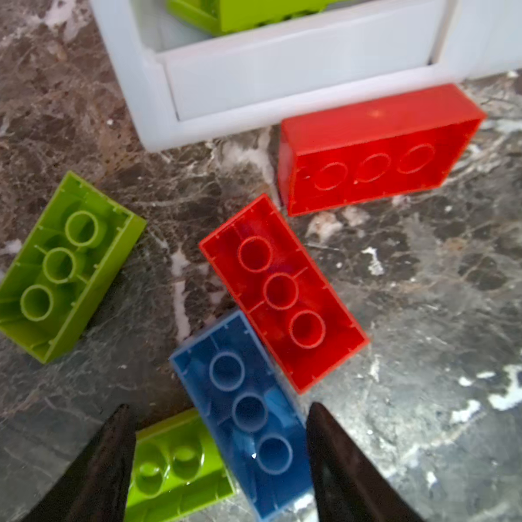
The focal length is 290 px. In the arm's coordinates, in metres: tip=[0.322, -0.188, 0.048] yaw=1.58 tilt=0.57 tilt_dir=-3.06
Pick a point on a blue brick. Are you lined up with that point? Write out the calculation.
Blue brick: at (221, 363)
Where the gripper would land: (217, 400)
Offset right in the image ≈ 0.002 m
Offset up in the image ≈ 0.013 m
Image right, in the arm's axes = (cos(yaw), sin(yaw)) = (cos(1.58), sin(1.58)) = (-0.009, 1.000)
Image up, in the arm's axes = (-sin(yaw), cos(yaw)) = (-1.000, -0.009)
Move = offset right × image right + offset up × image up = 0.002 × (-0.009, 1.000) + 0.013 × (-1.000, -0.009) = (-0.013, 0.002) m
Goal = tip + move = (0.322, -0.188) + (-0.013, 0.002) = (0.309, -0.186) m
Length of the move = √((-0.013)² + 0.002²) = 0.013 m
Lined up (within 0.02 m)? 0.013 < 0.02, so yes
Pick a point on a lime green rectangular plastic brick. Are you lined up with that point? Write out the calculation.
Lime green rectangular plastic brick: at (85, 234)
Where the gripper would land: (217, 400)
Offset right in the image ≈ -0.054 m
Offset up in the image ≈ 0.061 m
Image right, in the arm's axes = (cos(yaw), sin(yaw)) = (cos(1.58), sin(1.58)) = (-0.009, 1.000)
Image up, in the arm's axes = (-sin(yaw), cos(yaw)) = (-1.000, -0.009)
Move = offset right × image right + offset up × image up = -0.054 × (-0.009, 1.000) + 0.061 × (-1.000, -0.009) = (-0.061, -0.055) m
Goal = tip + move = (0.322, -0.188) + (-0.061, -0.055) = (0.261, -0.243) m
Length of the move = √((-0.061)² + (-0.055)²) = 0.082 m
Lined up (within 0.02 m)? 0.082 ≥ 0.02, so no
